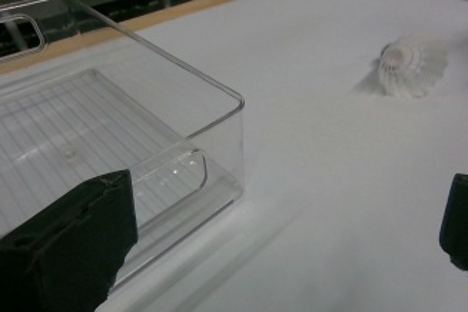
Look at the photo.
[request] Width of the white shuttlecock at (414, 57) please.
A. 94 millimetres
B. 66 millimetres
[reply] B.
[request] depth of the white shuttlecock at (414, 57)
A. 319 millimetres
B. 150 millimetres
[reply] A.
